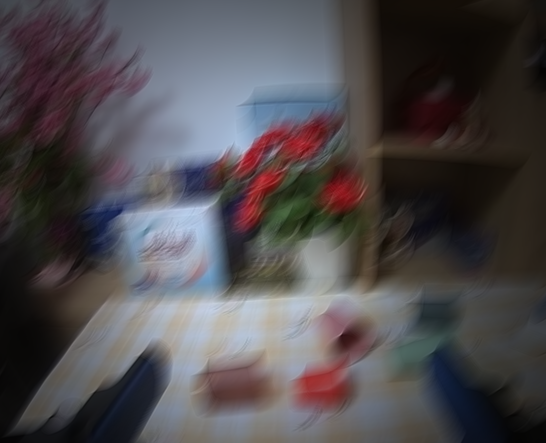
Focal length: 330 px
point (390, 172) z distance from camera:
100.7 centimetres
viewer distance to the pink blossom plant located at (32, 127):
76.2 centimetres
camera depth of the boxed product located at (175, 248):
82.6 centimetres
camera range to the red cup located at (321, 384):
41.6 centimetres
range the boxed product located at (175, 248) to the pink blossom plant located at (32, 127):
61.0 centimetres
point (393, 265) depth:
93.0 centimetres
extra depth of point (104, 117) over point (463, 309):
38.4 centimetres
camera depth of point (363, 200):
68.8 centimetres
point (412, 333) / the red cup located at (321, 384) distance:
26.5 centimetres
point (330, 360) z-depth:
53.3 centimetres
